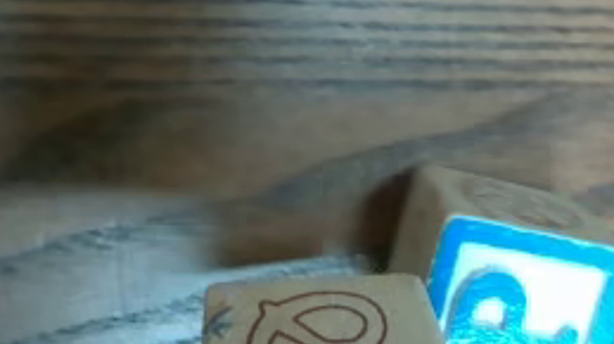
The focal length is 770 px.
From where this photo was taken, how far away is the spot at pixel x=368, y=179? Around 0.136 meters.
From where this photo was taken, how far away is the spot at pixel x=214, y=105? Around 0.128 meters.
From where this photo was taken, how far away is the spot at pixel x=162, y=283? Around 0.135 meters.
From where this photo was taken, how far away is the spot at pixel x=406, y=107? Around 0.134 meters.
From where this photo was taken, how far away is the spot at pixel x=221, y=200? Around 0.133 meters.
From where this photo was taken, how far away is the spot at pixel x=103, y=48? Around 0.123 meters.
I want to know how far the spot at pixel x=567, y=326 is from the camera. Around 0.114 meters.
